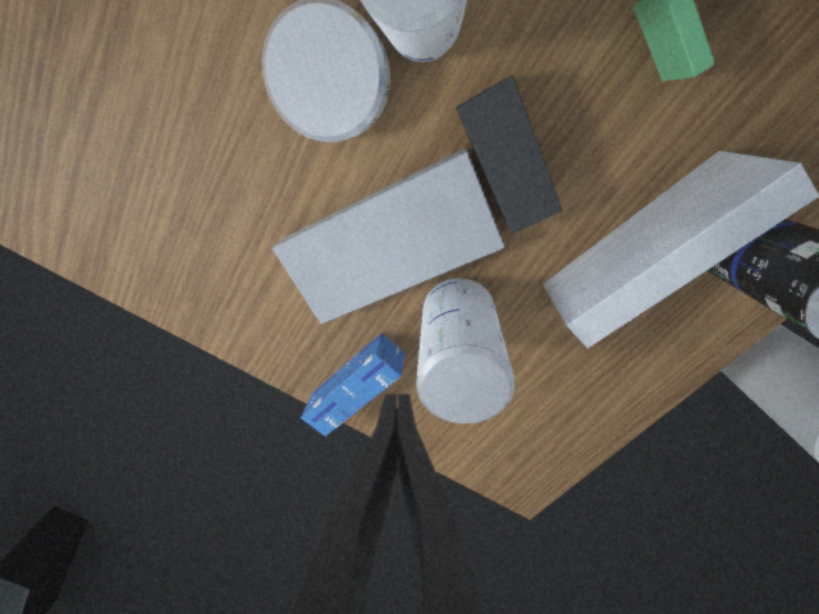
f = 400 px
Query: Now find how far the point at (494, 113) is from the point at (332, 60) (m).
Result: 0.113 meters
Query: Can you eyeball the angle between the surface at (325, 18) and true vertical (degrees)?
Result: 90 degrees
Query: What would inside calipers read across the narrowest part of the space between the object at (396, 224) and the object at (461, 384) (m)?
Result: 0.017 meters
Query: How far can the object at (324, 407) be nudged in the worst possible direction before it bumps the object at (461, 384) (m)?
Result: 0.039 meters
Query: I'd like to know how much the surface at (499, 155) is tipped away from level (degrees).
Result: 0 degrees
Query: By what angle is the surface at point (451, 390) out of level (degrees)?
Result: 0 degrees
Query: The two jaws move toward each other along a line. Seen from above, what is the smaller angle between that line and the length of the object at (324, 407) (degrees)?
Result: 44 degrees
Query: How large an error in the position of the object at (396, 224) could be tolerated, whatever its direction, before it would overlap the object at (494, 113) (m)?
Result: 0.005 meters
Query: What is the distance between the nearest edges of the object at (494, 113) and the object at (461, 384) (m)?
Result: 0.057 meters
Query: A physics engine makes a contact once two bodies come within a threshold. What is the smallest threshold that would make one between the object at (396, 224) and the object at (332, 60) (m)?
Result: 0.045 meters
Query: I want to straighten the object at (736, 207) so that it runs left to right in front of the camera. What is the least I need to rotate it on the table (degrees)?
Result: 45 degrees
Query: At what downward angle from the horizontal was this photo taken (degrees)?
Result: 63 degrees
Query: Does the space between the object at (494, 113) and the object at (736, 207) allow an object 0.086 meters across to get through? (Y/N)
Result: N
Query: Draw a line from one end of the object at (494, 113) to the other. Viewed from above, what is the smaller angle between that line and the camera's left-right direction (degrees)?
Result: 62 degrees
